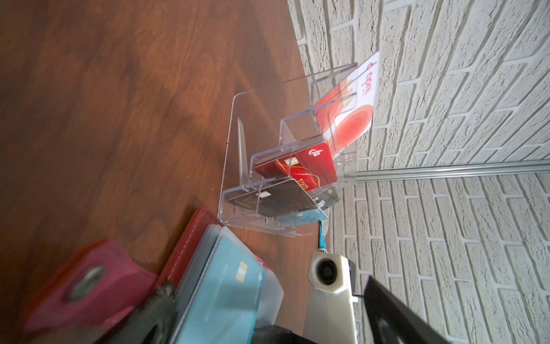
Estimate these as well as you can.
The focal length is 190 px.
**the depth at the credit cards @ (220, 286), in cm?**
11.6cm

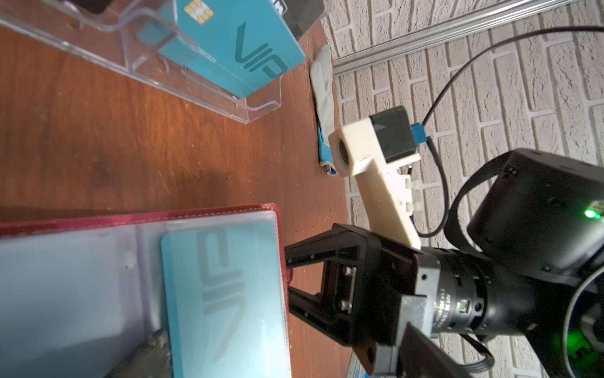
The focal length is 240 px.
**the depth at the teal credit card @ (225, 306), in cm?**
10.0cm

